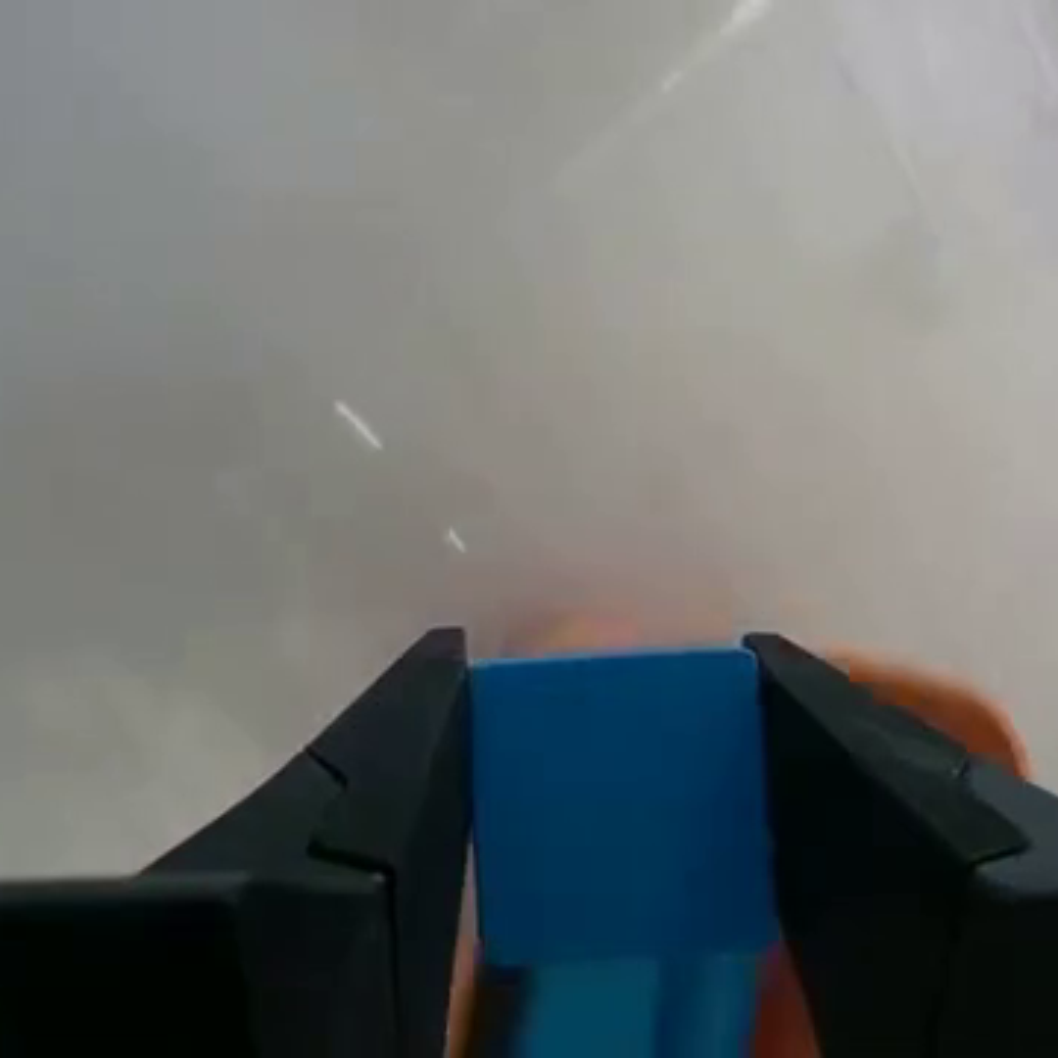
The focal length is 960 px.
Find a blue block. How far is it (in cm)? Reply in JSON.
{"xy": [612, 792], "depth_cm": 9.2}
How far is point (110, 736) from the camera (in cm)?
19.6
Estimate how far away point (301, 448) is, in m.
0.20
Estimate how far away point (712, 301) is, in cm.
23.7
